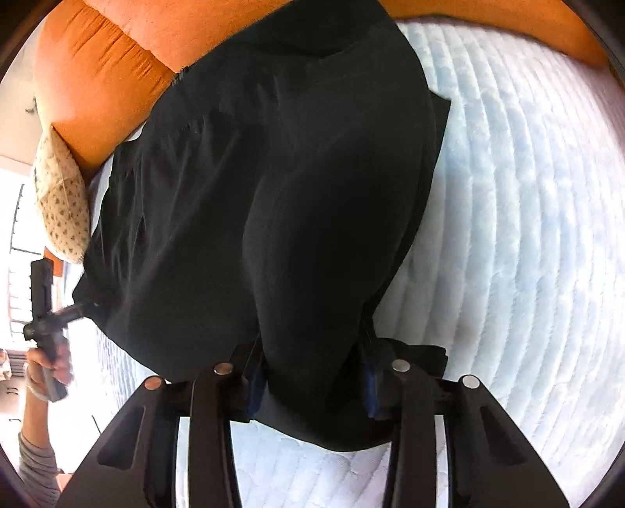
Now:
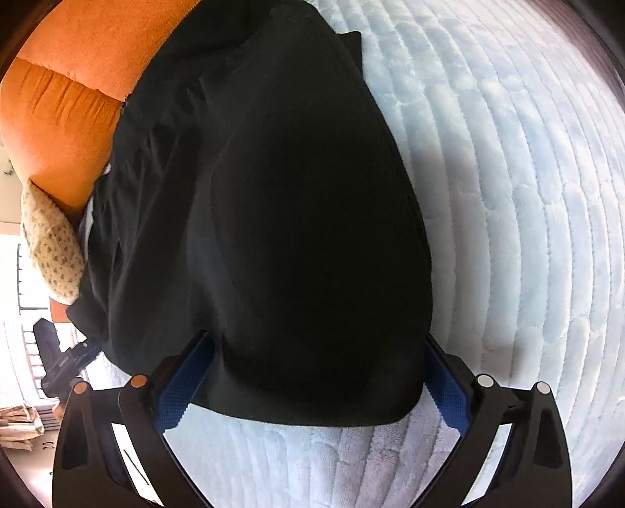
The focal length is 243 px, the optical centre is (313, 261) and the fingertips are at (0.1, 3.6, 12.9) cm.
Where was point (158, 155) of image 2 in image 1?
[211, 143]
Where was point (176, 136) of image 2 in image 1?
[236, 130]
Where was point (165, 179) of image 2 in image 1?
[219, 173]
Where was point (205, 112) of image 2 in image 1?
[274, 114]
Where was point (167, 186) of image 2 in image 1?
[219, 181]
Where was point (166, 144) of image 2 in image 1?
[223, 135]
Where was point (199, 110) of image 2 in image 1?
[267, 110]
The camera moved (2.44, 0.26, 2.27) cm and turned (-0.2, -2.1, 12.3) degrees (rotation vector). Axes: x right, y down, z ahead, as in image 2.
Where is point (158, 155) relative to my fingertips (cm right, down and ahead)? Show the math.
Match in image 1: (211, 143)
Lens distortion: too large to triangulate
Depth by eye ≈ 18.0 cm
Right of the camera ≈ -14.9 cm
Down from the camera ≈ -10.1 cm
From the fingertips = (right, down, depth) - fingertips = (-14.9, -10.1, 18.0) - (0.1, 3.6, 12.9) = (-15.0, -13.7, 5.1) cm
Would closing now pinch that exact spot? no
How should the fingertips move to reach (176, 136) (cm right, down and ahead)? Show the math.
Match in image 1: (236, 130)
Lens distortion: too large to triangulate
Depth by eye ≈ 17.5 cm
Right of the camera ≈ -12.7 cm
Down from the camera ≈ -11.4 cm
From the fingertips = (right, down, depth) - fingertips = (-12.7, -11.4, 17.5) - (0.1, 3.6, 12.9) = (-12.8, -15.0, 4.6) cm
Would closing now pinch that exact spot? no
